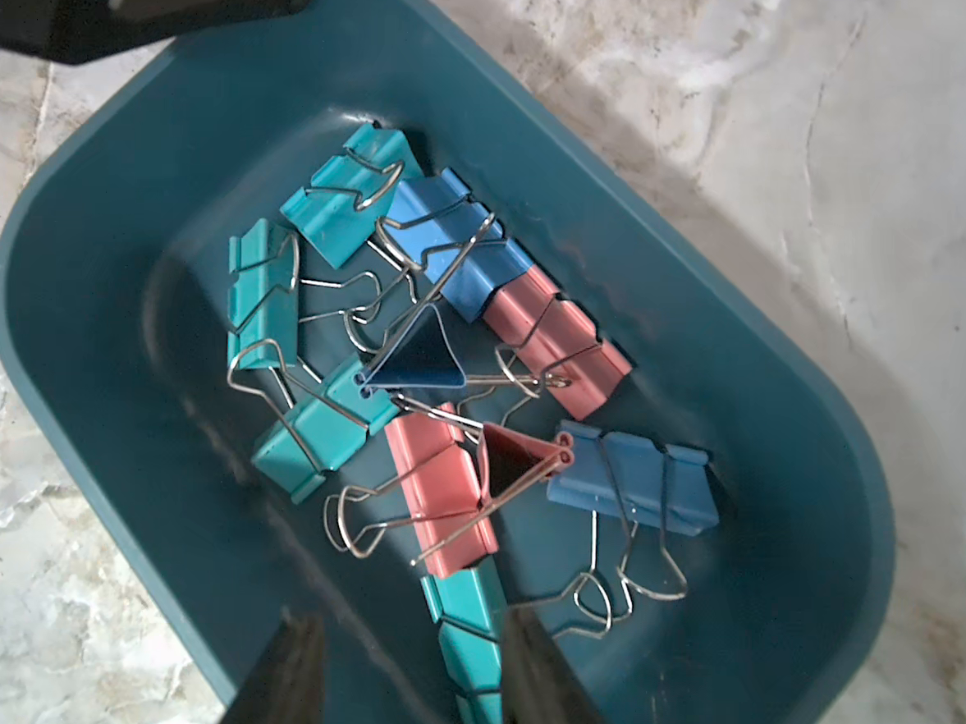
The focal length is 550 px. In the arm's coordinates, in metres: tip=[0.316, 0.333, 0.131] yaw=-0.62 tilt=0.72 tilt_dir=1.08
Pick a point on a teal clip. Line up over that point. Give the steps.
Teal clip: pixel (466, 637)
Going straight down, the gripper lands at: (444, 557)
Offset right in the image ≈ 0.007 m
Offset up in the image ≈ -0.024 m
Image right, in the arm's axes = (cos(yaw), sin(yaw)) = (cos(-0.62), sin(-0.62)) = (0.814, -0.581)
Image up, in the arm's axes = (-sin(yaw), cos(yaw)) = (0.581, 0.814)
Move = offset right × image right + offset up × image up = 0.007 × (0.814, -0.581) + (-0.024) × (0.581, 0.814) = (-0.008, -0.024) m
Goal = tip + move = (0.316, 0.333) + (-0.008, -0.024) = (0.308, 0.309) m
Length of the move = √((-0.008)² + (-0.024)²) = 0.025 m
Lined up to begin with (within 0.02 m)? 0.025 ≥ 0.02, so no
